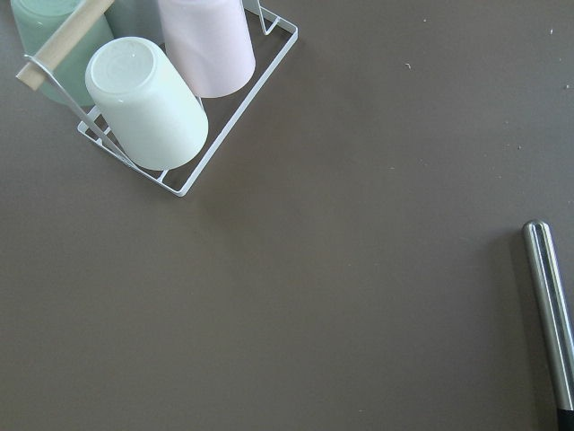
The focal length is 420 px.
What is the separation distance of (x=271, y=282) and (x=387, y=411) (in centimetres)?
15.9

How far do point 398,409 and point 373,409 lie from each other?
0.076 feet

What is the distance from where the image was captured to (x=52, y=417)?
37.8 centimetres

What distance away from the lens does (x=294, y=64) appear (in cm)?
46.8

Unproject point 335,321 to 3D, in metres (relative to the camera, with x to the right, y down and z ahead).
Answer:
(0.046, 0.100, 0.400)

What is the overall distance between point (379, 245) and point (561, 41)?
0.326 m

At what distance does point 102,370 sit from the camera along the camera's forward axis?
15.29 inches

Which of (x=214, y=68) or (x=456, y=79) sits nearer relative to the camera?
(x=214, y=68)

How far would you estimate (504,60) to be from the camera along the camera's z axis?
1.544 feet

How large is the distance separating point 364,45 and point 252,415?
0.406 meters

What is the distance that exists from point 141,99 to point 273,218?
0.607 ft

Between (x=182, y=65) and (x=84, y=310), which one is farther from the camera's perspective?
(x=84, y=310)

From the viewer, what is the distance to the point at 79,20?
276 millimetres

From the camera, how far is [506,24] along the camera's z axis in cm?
48.2

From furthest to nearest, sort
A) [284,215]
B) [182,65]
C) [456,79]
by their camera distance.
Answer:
[456,79]
[284,215]
[182,65]

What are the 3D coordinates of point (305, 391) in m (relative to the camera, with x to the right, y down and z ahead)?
(0.017, 0.159, 0.384)

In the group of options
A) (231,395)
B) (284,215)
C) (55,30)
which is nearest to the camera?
(55,30)

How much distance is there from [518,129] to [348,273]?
0.245 meters

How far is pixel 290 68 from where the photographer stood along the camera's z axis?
0.467 metres

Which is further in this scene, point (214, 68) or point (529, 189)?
point (529, 189)

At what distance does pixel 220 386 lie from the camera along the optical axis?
0.385 metres

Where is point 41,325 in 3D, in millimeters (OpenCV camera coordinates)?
(-235, 103, 398)

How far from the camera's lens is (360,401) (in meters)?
0.382
